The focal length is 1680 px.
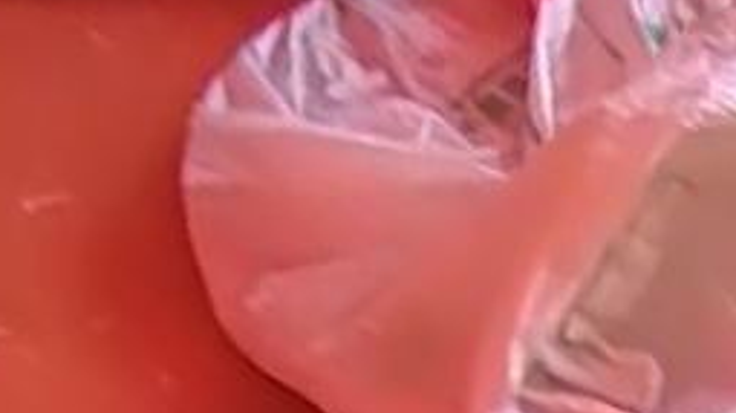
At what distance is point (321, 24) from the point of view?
3.114 feet

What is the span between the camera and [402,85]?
3.003ft

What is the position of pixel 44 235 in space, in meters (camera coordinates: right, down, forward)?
(-0.162, 0.015, 0.876)

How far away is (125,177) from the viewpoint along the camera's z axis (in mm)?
920

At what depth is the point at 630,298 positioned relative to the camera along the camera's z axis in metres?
0.72

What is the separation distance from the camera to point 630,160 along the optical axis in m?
0.65

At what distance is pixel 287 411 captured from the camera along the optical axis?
2.476 feet

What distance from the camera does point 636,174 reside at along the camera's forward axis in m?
0.65

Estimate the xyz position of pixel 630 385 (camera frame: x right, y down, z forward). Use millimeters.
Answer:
(105, 72, 667)

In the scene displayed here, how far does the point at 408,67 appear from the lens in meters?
0.93

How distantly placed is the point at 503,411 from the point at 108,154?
357 millimetres

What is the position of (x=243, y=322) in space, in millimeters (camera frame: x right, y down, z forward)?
(-55, 52, 770)

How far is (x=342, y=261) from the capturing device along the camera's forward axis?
0.75 m
